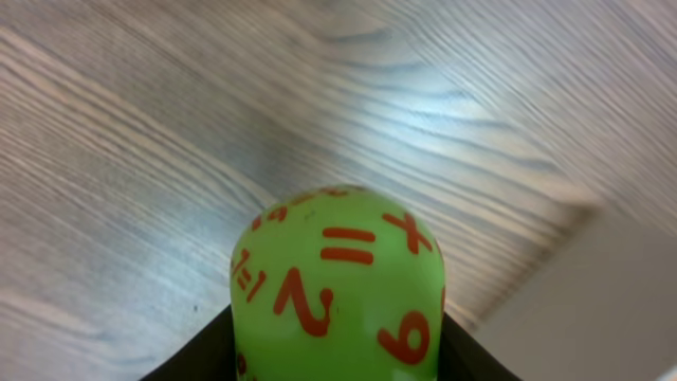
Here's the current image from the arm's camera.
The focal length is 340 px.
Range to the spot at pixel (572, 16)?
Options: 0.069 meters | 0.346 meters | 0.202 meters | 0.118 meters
0.202 meters
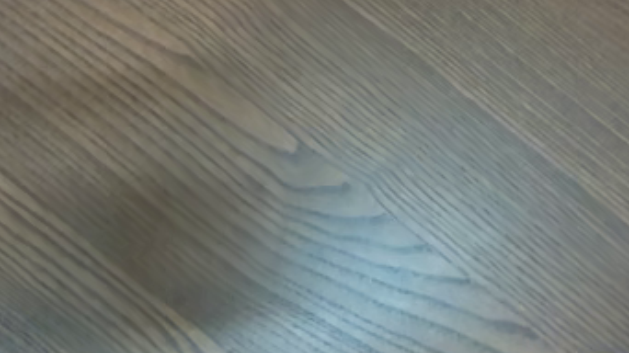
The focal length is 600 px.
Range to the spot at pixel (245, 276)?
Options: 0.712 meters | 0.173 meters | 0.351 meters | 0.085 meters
0.351 meters
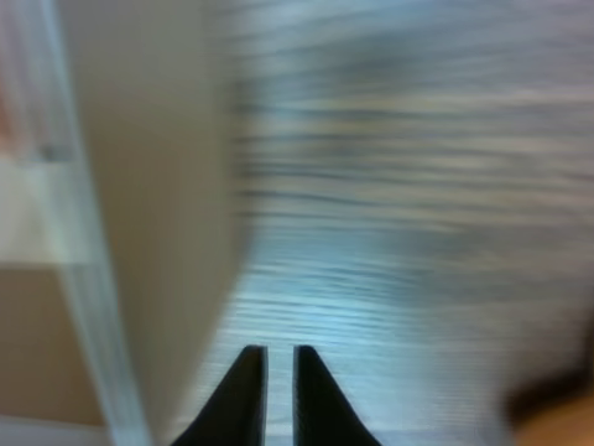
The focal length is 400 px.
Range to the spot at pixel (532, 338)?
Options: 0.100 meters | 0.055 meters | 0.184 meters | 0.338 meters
0.184 meters
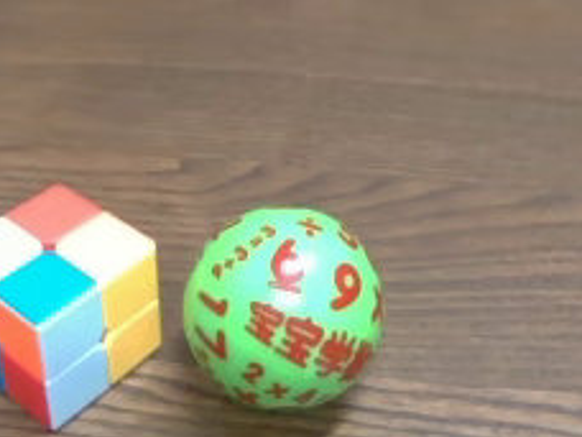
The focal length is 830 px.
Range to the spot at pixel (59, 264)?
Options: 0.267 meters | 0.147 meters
0.267 meters
